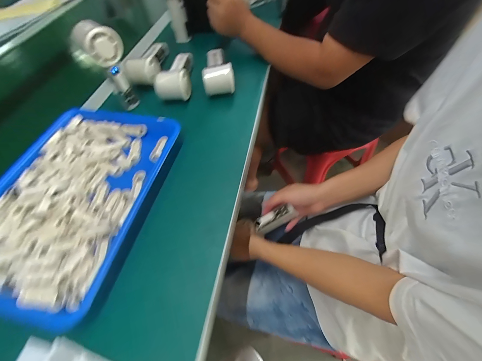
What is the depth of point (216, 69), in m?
0.481
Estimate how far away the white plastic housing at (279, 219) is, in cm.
48.7
